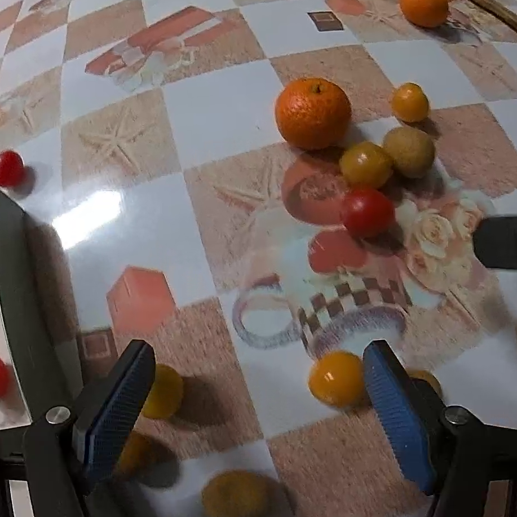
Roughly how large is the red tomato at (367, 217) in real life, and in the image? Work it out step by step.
Actual span ≈ 2.1 cm
Opposite edges: (367, 188), (367, 239)
Span in pixels = 239 − 188 = 51 px
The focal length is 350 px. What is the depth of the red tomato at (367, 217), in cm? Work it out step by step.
Distance = focal length × actual span ÷ span in pixels = 350 × 2.1 ÷ 51 = 14.4 cm
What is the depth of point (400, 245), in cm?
15.0
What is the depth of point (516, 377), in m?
0.130
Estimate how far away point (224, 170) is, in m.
0.162
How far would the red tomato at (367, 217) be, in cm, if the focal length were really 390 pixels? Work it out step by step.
Distance = focal length × actual span ÷ span in pixels = 390 × 2.1 ÷ 51 = 16.1 cm
